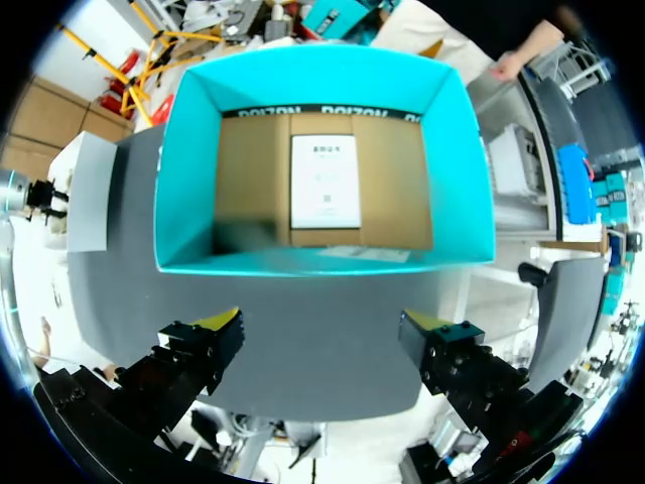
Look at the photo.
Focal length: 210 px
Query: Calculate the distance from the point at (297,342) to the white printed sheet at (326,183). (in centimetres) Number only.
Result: 28.1
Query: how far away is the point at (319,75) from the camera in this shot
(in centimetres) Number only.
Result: 24.8
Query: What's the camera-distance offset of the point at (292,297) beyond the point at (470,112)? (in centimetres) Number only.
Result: 15.3
